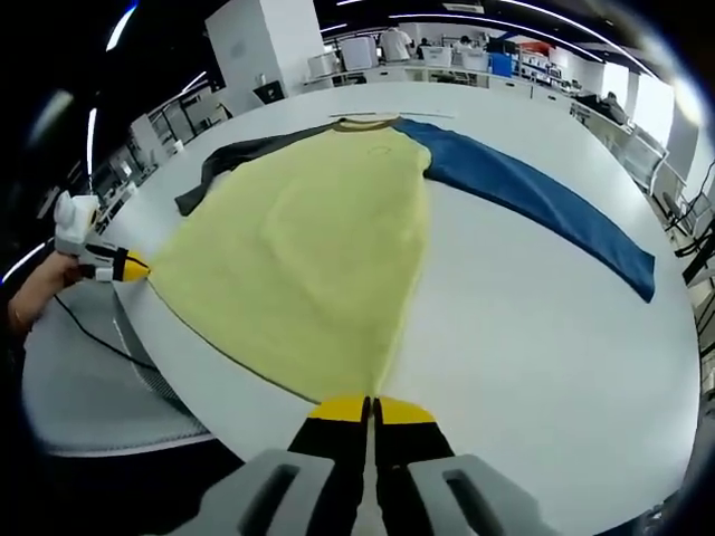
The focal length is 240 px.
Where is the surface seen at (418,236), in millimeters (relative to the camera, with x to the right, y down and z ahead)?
(39, -40, 181)

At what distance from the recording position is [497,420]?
0.101 m

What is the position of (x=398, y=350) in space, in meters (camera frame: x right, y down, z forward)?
(0.017, 0.038, 0.135)

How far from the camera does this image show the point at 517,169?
8.90 inches

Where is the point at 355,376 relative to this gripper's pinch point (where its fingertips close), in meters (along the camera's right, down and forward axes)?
(-0.019, -0.003, 0.001)

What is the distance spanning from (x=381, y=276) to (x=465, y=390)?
0.093 metres

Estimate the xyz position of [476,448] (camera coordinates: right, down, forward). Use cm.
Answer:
(5.8, 8.7, 9.5)

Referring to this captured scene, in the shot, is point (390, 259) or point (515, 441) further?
point (390, 259)

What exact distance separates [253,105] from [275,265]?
2.041 metres

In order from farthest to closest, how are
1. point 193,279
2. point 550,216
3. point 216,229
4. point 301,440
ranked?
point 216,229 → point 193,279 → point 550,216 → point 301,440

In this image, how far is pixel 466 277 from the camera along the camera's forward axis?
15.5 cm

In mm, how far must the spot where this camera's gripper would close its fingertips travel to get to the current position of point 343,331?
42

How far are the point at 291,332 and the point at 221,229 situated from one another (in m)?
0.184

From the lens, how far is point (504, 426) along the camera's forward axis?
9.8 cm

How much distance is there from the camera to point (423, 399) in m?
0.116

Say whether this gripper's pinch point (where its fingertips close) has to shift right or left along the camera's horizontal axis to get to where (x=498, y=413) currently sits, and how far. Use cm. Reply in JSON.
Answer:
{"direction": "right", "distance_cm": 6.1}

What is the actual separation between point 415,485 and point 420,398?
0.244ft

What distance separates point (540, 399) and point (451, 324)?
76 millimetres

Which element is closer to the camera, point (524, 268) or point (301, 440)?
point (301, 440)

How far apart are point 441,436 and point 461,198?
0.205m

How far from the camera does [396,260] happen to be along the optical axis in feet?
0.556

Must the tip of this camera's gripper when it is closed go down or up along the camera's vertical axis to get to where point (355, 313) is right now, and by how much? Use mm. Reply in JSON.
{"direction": "up", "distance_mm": 38}

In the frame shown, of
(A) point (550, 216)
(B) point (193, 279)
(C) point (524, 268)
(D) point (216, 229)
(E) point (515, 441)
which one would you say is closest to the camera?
(E) point (515, 441)

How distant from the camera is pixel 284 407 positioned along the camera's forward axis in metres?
0.123

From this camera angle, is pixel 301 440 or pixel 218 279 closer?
pixel 301 440

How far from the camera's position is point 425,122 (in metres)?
0.344

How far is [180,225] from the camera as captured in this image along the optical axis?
0.945ft
